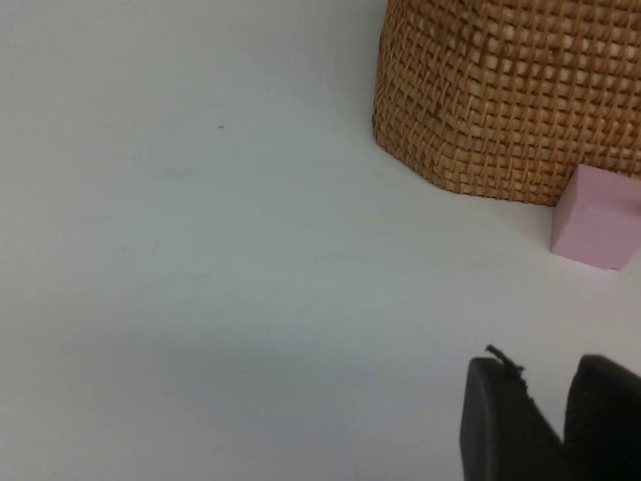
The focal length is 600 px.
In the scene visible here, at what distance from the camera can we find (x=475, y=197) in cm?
33.3

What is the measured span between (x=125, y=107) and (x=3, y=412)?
0.20 meters

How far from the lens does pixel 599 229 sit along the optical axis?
0.29 m

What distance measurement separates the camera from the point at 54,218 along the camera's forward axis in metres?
0.28

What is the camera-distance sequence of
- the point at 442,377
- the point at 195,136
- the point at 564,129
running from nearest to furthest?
1. the point at 442,377
2. the point at 564,129
3. the point at 195,136

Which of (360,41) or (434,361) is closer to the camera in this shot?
(434,361)

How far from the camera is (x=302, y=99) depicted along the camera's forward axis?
0.38 metres

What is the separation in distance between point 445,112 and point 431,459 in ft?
0.55

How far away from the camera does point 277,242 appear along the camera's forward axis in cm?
28.9

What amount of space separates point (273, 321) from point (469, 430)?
15.0 centimetres

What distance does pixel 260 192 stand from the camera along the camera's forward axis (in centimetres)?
31.3

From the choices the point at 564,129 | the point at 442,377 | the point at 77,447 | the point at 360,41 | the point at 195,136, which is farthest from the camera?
the point at 360,41

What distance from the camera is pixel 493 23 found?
265 millimetres

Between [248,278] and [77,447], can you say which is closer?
[77,447]

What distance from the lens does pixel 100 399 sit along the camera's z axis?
220mm

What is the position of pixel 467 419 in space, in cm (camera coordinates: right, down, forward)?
(2.8, 3.4, 11.4)

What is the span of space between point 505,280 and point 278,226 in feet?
0.37

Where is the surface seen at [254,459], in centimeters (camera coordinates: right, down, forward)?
(-2.3, 7.7, 21.1)

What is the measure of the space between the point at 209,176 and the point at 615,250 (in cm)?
20.5

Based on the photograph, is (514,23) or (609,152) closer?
(514,23)

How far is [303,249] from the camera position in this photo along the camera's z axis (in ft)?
0.95

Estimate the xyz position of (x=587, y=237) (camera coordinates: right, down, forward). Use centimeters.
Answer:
(12.9, -0.1, 29.6)

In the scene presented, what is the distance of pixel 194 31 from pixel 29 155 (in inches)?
6.59
